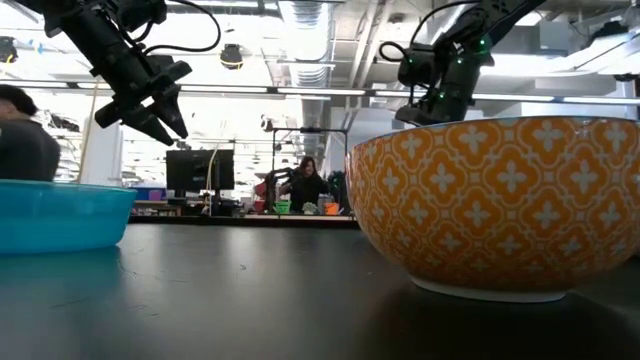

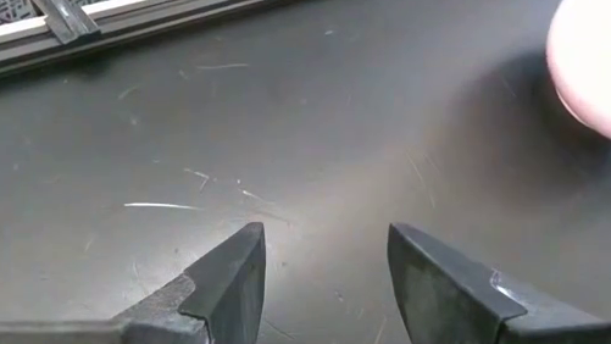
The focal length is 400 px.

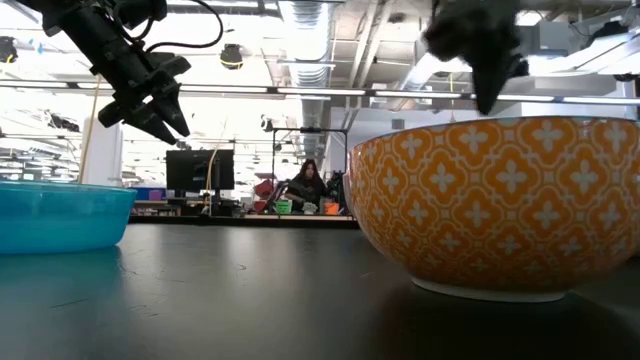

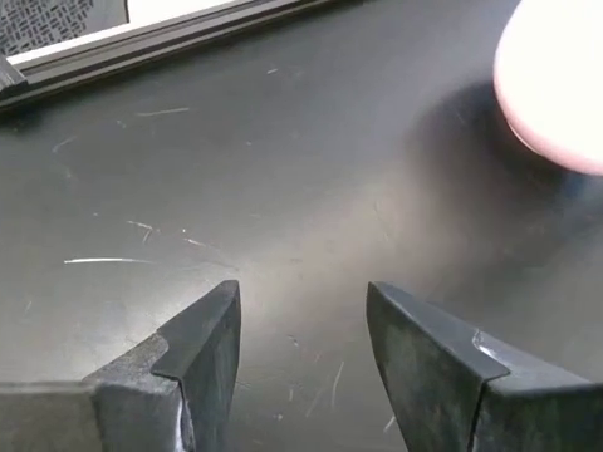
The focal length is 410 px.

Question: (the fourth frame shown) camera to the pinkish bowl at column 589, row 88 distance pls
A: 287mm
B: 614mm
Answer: A

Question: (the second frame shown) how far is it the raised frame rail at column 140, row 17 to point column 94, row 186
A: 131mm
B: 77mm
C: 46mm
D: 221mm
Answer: A

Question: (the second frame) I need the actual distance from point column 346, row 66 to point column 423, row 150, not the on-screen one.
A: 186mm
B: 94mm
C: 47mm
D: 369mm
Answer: B

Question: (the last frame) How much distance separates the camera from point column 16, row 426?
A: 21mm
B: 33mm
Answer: B

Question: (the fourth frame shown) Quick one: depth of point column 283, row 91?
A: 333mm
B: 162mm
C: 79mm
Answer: A

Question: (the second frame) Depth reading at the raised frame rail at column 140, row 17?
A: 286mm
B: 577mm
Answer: A

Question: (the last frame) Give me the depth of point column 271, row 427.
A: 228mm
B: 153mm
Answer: A

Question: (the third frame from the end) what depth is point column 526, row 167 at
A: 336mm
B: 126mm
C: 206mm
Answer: A

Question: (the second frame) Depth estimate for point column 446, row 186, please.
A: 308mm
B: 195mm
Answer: A

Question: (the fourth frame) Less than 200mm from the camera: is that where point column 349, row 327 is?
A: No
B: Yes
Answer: A

